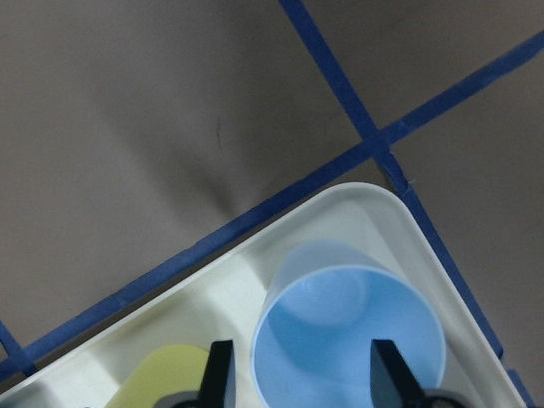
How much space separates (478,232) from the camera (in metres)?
0.237

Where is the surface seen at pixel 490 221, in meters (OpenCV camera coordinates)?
(0.112, 0.009, 0.237)

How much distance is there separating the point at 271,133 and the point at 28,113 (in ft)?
0.378

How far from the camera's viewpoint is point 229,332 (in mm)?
237

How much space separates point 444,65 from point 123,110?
15.5cm

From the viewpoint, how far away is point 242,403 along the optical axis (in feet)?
0.800

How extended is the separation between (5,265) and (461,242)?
0.230 meters

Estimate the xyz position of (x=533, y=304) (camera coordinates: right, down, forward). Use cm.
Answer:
(13.8, 5.3, 24.6)

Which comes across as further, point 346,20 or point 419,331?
point 346,20

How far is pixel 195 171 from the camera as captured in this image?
225 mm

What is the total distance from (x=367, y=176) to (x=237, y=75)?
0.263 ft

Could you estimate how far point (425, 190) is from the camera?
0.761 ft

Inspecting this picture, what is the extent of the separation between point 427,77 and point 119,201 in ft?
0.529

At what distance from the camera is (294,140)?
22.5 centimetres

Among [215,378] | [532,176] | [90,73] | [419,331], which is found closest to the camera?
[215,378]

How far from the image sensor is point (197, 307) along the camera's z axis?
0.233m

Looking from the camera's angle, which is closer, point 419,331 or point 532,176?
point 419,331

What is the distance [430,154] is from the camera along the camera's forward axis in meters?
0.230

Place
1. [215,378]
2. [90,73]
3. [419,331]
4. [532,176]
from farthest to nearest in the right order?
1. [532,176]
2. [90,73]
3. [419,331]
4. [215,378]

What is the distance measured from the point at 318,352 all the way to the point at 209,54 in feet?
0.492

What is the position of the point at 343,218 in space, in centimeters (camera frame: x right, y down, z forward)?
(3.5, 0.7, 22.9)

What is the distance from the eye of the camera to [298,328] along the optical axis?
0.230 m

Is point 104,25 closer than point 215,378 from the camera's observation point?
No
